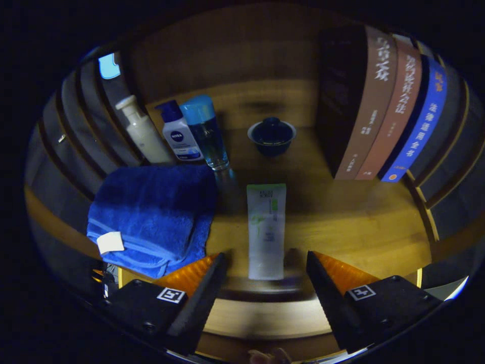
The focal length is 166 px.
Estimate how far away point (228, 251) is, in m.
0.188
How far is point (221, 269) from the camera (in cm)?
12.6
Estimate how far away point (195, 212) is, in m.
0.177
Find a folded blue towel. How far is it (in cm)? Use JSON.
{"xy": [156, 217], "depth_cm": 15.2}
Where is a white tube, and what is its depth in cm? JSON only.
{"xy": [267, 229], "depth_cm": 20.3}
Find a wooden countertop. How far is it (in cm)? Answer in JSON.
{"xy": [343, 217], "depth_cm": 20.5}
